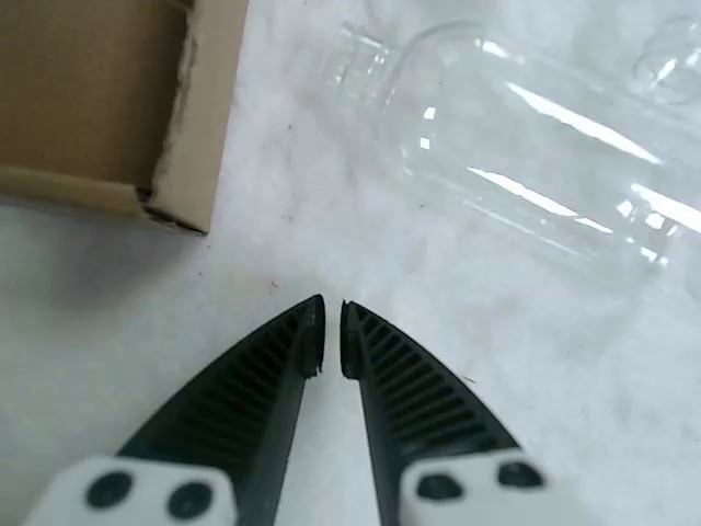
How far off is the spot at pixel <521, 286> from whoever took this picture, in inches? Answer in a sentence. From the viewpoint of this photo, the spot at pixel <521, 286> is 6.7 in away.
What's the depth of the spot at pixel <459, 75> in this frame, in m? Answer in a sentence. In this image, the depth of the spot at pixel <459, 75> is roughly 0.169 m.
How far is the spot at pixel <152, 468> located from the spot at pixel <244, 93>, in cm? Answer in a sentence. The spot at pixel <152, 468> and the spot at pixel <244, 93> are 12.9 cm apart.
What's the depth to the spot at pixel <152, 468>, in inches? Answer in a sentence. The spot at pixel <152, 468> lies at roughly 2.9 in from the camera.
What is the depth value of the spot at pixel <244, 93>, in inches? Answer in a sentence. In camera coordinates, the spot at pixel <244, 93> has a depth of 6.6 in.
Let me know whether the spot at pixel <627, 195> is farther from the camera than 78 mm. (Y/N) Y
